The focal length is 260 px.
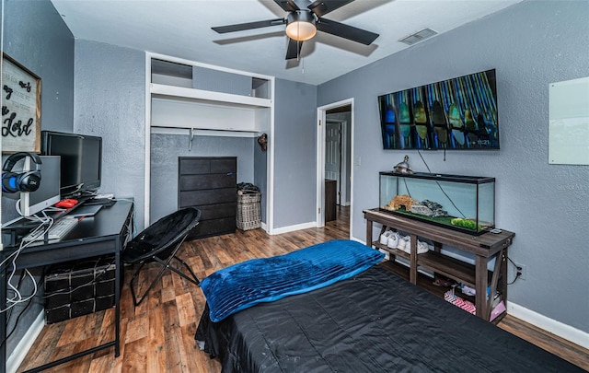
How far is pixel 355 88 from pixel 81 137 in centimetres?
331

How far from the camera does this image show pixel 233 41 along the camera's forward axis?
2.92 m

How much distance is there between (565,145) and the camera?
1.89m

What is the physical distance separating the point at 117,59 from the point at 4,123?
2049mm

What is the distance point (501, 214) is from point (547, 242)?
1.18 ft

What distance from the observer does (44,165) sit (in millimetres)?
1588

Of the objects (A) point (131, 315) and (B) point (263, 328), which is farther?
(A) point (131, 315)

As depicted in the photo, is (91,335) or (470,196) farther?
(470,196)

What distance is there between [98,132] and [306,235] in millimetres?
3156

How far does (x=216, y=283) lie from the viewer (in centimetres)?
165

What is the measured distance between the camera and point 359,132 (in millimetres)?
3723

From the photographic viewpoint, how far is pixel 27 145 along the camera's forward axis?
5.61 ft

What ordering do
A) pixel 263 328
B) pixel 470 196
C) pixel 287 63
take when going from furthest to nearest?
pixel 287 63, pixel 470 196, pixel 263 328

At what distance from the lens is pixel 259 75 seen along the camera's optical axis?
4031 mm

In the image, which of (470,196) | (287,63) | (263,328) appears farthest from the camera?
(287,63)

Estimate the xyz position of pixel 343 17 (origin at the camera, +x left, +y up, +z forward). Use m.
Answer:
(-0.46, 1.56, 2.39)

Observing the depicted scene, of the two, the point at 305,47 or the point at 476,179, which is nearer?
the point at 476,179

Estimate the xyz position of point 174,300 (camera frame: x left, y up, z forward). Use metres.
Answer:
(1.10, -1.05, 2.37)

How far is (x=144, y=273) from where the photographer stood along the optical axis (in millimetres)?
2902

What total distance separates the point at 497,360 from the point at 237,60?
377cm

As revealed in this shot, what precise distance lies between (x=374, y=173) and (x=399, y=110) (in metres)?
0.89

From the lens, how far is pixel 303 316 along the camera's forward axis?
135 centimetres

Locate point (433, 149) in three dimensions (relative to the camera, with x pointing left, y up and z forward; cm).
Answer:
(-149, 39, 276)
